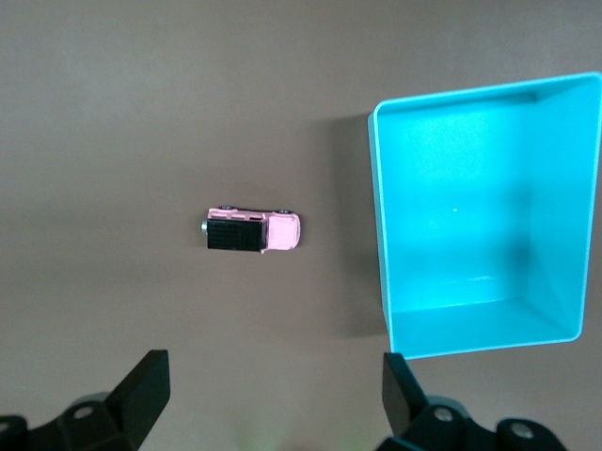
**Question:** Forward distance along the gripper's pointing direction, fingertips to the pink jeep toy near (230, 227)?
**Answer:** 30.0 cm

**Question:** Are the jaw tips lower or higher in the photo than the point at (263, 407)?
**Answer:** higher

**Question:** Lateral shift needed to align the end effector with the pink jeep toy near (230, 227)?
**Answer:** left by 7.8 cm

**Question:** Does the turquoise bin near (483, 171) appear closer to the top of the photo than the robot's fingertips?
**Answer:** yes

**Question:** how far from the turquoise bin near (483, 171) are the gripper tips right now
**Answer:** 42.7 cm

